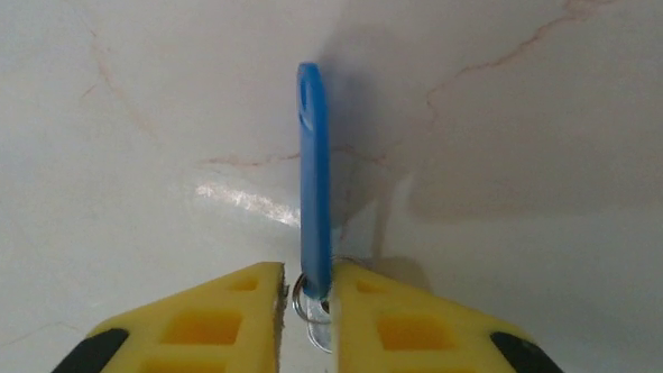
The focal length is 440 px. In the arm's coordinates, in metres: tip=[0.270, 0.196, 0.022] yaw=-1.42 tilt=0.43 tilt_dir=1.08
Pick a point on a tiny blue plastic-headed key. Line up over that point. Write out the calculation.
Tiny blue plastic-headed key: pixel (314, 182)
Going straight down, the gripper lands at: (308, 283)
Offset right in the image ≈ 0.003 m
Offset up in the image ≈ 0.024 m
Image right, in the arm's axes = (cos(yaw), sin(yaw)) = (cos(-1.42), sin(-1.42)) = (0.150, -0.989)
Image up, in the arm's axes = (-sin(yaw), cos(yaw)) = (0.989, 0.150)
Move = offset right × image right + offset up × image up = 0.003 × (0.150, -0.989) + 0.024 × (0.989, 0.150) = (0.024, 0.001) m
Goal = tip + move = (0.270, 0.196) + (0.024, 0.001) = (0.294, 0.197) m
Length of the move = √(0.024² + 0.001²) = 0.024 m
Lined up before moving (within 0.02 m)? 0.024 ≥ 0.02, so no
